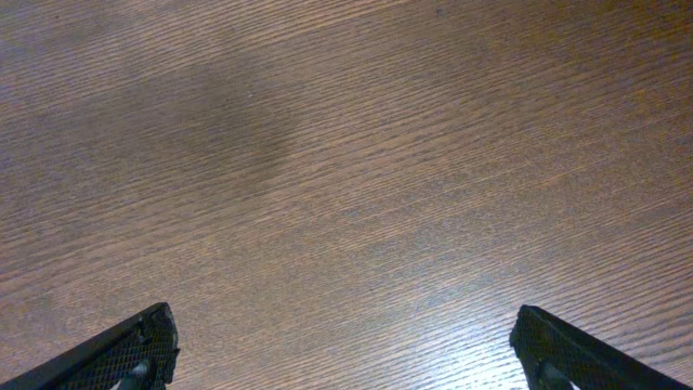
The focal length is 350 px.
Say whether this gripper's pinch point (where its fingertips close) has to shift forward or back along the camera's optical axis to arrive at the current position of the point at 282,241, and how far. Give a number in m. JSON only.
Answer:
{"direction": "forward", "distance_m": 0.119}

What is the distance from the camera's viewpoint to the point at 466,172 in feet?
0.738

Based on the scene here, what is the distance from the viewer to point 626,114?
0.236m

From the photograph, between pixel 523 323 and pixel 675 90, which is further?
pixel 675 90

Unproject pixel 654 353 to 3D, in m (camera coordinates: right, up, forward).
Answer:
(0.198, -0.102, 0.222)

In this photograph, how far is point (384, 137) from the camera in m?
0.224

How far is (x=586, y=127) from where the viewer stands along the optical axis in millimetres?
233

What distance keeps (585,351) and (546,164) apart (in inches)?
7.42

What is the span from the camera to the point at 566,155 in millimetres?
230

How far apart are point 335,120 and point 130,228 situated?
140 mm

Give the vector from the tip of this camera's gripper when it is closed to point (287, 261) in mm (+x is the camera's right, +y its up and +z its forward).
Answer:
(-34, -6, 118)

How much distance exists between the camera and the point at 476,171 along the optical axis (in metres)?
0.225

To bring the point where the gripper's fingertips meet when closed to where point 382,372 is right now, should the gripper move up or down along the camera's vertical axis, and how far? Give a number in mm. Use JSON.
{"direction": "down", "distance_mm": 73}

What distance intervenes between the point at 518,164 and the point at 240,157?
17.7 cm

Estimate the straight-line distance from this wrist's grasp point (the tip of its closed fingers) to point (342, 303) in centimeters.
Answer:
12.3

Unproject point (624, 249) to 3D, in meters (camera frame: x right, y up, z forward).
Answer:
(0.183, -0.037, 0.227)

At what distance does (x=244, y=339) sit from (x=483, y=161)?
0.185 metres

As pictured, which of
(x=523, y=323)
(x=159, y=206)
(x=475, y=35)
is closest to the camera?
(x=523, y=323)

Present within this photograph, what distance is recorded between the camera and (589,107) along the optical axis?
234mm

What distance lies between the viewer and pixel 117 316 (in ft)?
0.670

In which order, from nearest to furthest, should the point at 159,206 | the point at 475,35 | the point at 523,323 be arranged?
the point at 523,323
the point at 159,206
the point at 475,35

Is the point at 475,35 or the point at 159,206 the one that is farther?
the point at 475,35

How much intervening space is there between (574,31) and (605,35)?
0.074 ft

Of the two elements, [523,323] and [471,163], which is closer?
[523,323]

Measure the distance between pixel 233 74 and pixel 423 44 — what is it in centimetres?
12.5

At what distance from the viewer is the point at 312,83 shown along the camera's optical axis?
8.83 inches

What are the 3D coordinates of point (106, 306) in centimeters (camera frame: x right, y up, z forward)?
(-13.9, -6.6, 20.4)
